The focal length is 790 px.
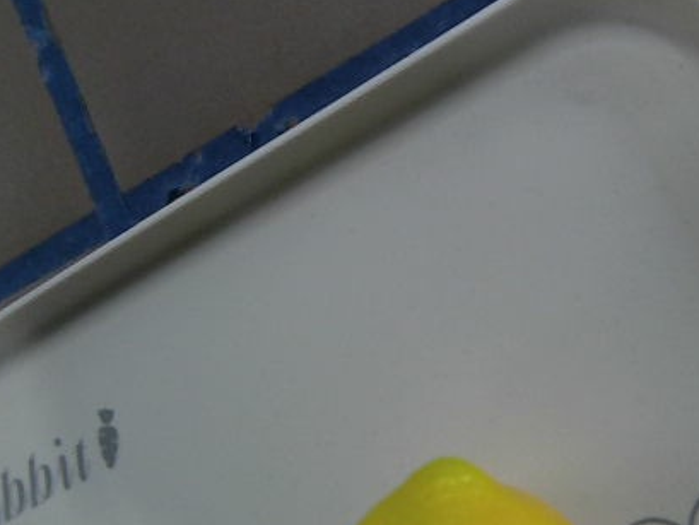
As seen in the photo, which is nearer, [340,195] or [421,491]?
[421,491]

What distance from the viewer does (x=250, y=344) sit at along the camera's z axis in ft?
0.724

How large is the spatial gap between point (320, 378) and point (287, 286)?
1.05 inches

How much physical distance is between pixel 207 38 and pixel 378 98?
0.062m

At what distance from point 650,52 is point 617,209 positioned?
0.124 ft

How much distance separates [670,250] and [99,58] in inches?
6.81

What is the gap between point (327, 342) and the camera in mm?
213

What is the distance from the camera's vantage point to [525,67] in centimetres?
19.6

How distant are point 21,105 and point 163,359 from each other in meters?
0.094

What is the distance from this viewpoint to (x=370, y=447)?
20.7 centimetres

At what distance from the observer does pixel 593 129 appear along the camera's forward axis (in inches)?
7.47

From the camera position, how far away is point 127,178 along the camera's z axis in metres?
0.240

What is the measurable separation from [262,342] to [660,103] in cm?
12.0

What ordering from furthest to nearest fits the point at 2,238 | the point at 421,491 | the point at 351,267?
the point at 2,238
the point at 351,267
the point at 421,491

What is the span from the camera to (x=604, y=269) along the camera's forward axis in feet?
0.615

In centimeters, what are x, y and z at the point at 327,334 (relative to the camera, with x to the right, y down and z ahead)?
(-0.6, 1.9, 21.3)

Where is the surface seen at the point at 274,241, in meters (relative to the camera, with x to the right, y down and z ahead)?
(-0.021, -0.006, 0.219)

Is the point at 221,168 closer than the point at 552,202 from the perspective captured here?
No

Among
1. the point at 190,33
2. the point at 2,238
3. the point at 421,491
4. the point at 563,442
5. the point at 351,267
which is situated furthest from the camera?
the point at 2,238

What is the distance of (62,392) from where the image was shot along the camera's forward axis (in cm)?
24.3

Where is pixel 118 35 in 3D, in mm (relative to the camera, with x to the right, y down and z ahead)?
(-69, -68, 242)

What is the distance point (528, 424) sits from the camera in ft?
0.631
